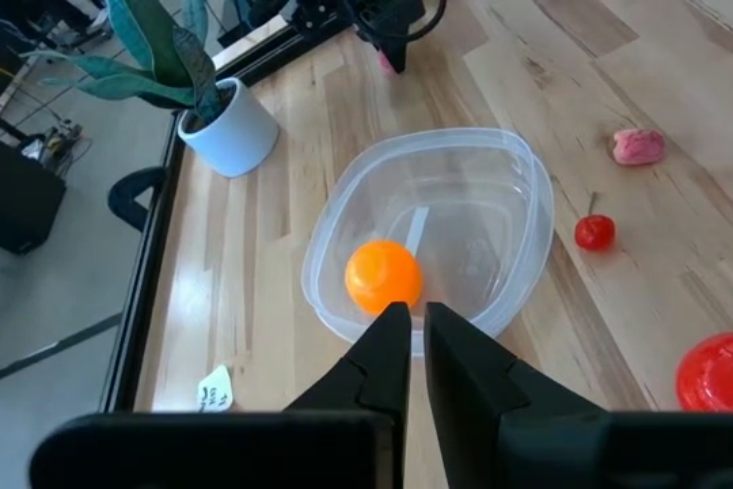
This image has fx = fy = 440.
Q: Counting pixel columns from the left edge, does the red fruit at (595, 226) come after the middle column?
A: yes
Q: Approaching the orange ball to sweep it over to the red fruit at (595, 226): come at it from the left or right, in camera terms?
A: left
